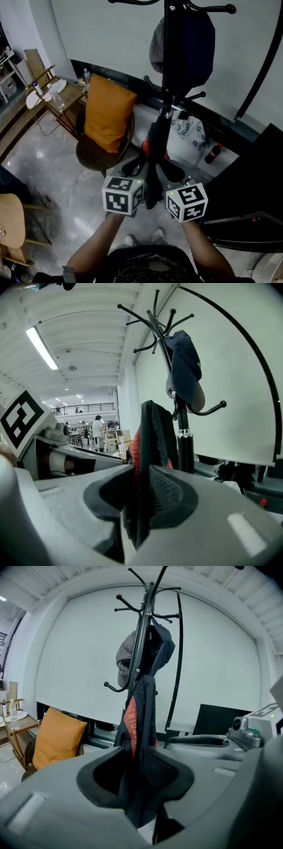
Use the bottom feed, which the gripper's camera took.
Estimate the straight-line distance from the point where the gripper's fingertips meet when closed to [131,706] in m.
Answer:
0.06

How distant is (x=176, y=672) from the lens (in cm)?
63.4

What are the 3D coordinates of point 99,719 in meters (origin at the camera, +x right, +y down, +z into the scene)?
(-0.366, 0.110, 0.667)

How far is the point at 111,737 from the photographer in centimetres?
98.1

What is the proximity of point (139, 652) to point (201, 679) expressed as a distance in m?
0.67

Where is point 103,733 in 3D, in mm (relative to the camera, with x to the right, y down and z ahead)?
(-523, 371, 1064)

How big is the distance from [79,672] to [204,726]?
104.6 cm

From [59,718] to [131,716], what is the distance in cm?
64.2

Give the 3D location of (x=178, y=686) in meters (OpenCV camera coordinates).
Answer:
(0.309, -0.169, 0.651)

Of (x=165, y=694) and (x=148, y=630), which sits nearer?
(x=148, y=630)

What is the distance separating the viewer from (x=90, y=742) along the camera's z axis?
799mm

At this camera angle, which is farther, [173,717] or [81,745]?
[173,717]

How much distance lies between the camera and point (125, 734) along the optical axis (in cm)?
12.8

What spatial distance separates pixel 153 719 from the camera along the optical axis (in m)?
0.14

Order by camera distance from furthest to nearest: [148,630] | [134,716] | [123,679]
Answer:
[123,679], [148,630], [134,716]

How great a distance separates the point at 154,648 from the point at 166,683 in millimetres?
413

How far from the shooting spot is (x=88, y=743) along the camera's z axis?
0.80 metres

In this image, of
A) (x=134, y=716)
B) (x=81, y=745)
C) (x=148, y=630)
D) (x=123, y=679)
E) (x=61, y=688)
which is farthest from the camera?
(x=61, y=688)

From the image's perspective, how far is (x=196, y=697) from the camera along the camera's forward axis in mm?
659

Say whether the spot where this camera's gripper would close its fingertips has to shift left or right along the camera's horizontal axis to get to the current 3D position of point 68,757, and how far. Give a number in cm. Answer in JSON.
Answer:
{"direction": "left", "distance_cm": 45.8}

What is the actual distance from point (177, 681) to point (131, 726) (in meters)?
0.65

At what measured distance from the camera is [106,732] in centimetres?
114.3

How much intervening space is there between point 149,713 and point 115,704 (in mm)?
562

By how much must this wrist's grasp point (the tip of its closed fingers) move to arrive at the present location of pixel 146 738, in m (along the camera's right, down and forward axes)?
(0.010, 0.002, 0.025)

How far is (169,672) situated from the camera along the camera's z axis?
2.080 feet

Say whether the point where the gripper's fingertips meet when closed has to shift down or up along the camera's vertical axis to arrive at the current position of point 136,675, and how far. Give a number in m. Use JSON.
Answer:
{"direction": "up", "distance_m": 0.152}
